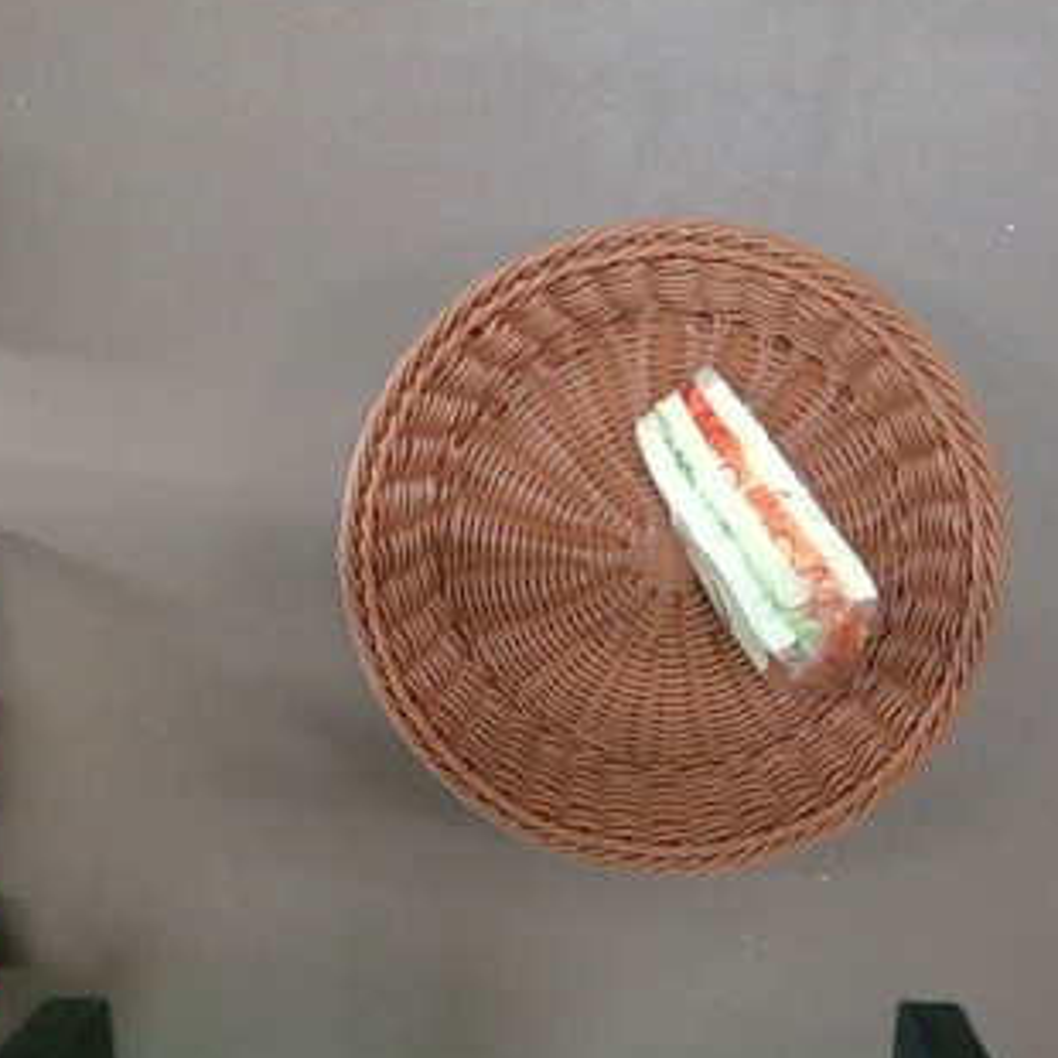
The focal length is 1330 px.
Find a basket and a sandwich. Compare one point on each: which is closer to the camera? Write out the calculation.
Basket: at (503, 656), depth ≈ 64.5 cm
Sandwich: at (755, 523), depth ≈ 54.2 cm
Comparison: 54.2 < 64.5
Closer to the camera: sandwich
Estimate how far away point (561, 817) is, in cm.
62.3
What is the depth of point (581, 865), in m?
0.68
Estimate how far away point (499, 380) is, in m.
0.61
